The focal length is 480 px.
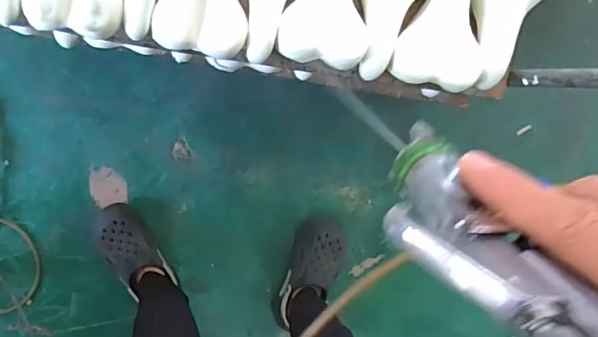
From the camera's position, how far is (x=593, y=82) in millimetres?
940

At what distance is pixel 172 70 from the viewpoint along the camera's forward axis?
3.552 ft

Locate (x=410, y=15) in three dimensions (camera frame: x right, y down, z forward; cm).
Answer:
(19.3, -28.1, 93.0)

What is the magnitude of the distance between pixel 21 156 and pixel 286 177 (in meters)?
0.640

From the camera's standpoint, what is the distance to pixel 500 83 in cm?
101.6

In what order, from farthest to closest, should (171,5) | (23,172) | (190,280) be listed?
(190,280), (23,172), (171,5)

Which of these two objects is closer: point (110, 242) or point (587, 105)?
point (110, 242)

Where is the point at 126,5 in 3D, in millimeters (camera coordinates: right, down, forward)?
(-296, -277, 774)

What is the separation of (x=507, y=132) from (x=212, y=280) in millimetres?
840

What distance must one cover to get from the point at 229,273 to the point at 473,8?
2.591ft

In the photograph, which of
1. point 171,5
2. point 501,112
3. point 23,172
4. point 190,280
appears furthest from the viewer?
point 501,112

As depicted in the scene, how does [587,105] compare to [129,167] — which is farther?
[587,105]

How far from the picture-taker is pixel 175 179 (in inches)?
44.56

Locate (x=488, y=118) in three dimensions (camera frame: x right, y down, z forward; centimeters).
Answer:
(45.7, -12.6, 132.1)

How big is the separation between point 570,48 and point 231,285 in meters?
1.113

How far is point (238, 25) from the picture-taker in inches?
32.70

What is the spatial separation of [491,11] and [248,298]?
2.745 feet

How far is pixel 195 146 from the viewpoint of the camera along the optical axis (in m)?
1.139

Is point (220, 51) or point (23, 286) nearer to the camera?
point (220, 51)

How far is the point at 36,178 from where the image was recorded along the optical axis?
3.397 feet

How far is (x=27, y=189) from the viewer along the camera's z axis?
1.032 metres

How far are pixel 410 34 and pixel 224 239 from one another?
634mm

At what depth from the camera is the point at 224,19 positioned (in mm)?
818
